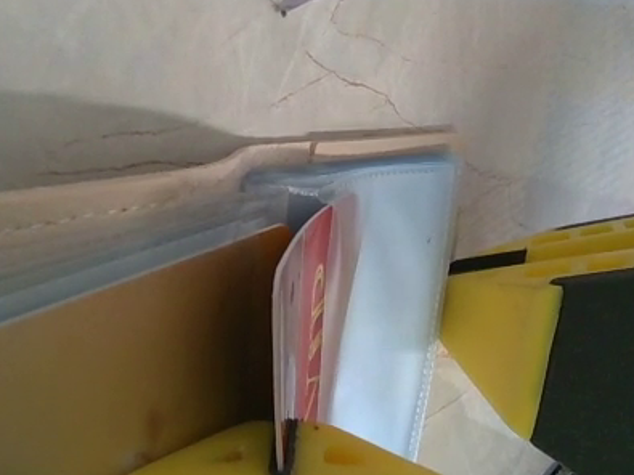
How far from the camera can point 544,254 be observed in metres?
0.166

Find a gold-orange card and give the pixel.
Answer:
(81, 429)

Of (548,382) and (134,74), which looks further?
(548,382)

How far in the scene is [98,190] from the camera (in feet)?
0.266

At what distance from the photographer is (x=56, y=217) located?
3.05 inches

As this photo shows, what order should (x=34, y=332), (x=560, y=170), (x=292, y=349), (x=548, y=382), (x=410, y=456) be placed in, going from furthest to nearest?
(x=560, y=170) → (x=410, y=456) → (x=548, y=382) → (x=292, y=349) → (x=34, y=332)

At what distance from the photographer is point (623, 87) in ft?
0.867

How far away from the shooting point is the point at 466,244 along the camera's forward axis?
0.180 meters

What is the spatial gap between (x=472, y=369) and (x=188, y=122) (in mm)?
93

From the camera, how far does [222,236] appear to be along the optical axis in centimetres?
9.8

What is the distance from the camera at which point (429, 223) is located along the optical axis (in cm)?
14.3

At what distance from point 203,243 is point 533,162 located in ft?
0.469

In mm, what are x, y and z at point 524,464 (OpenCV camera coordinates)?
(94, 104, 295)

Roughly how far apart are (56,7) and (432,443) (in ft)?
0.562

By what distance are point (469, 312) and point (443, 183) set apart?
0.101ft

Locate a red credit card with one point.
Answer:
(315, 316)

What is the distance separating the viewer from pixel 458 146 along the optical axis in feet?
0.525

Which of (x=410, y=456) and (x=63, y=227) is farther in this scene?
(x=410, y=456)

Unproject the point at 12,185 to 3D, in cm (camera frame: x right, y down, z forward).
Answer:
(-3.6, -0.6, 7.2)
